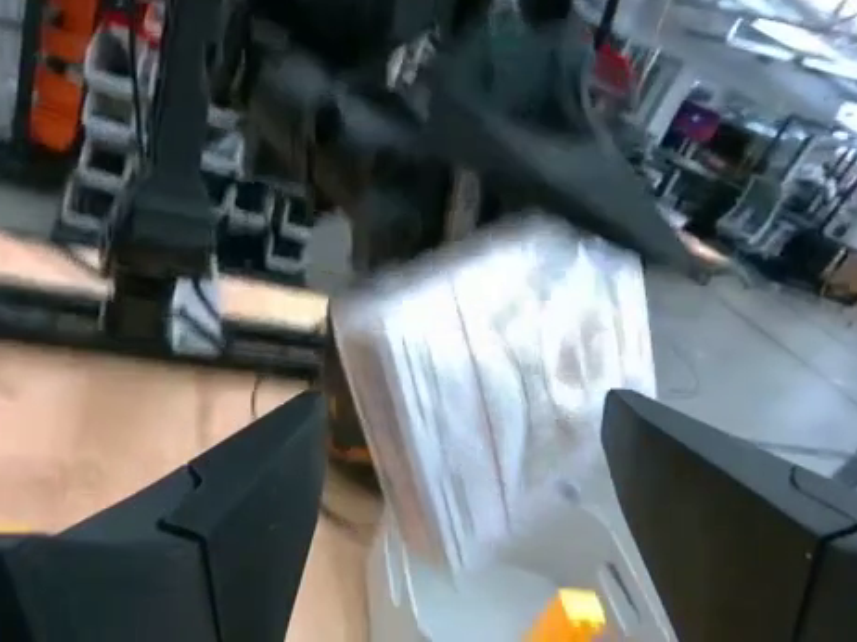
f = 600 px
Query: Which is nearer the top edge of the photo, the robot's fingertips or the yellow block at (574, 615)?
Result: The robot's fingertips are closer to the top edge than the yellow block at (574, 615).
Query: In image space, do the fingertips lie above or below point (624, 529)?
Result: In the picture, the fingertips are above point (624, 529).
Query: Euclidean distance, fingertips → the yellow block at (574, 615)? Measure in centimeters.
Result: I estimate 37.5 centimeters.
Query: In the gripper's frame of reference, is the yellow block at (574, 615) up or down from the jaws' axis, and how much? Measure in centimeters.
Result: You'd move 28.6 centimeters down.
